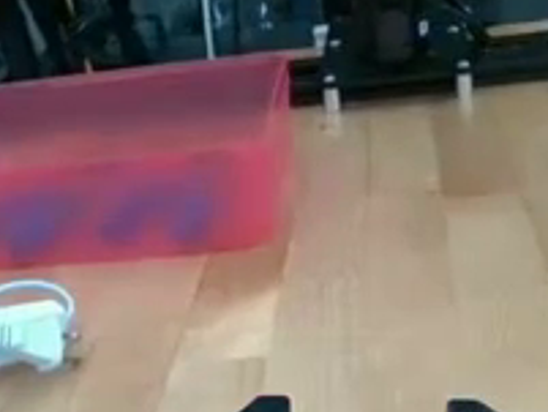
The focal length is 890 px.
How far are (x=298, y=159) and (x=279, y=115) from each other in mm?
42

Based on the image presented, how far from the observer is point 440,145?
24.87 inches

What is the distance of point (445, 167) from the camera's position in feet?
1.96

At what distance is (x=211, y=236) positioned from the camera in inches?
20.75

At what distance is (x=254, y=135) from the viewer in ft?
2.22

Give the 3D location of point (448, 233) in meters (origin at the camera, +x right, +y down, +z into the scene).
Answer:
(0.101, 0.017, 0.513)

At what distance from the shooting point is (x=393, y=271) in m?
0.48

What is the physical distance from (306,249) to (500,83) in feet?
0.99

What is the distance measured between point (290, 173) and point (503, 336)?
0.805ft

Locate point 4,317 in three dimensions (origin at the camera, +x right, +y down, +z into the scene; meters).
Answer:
(-0.130, 0.055, 0.424)

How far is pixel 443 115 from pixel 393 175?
0.375ft

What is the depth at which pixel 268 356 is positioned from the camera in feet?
1.39

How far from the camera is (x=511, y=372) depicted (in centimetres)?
38.4

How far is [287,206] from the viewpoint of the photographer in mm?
575

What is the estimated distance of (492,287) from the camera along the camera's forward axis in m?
0.45

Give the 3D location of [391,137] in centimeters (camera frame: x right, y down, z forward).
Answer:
(8.7, -4.9, 66.2)
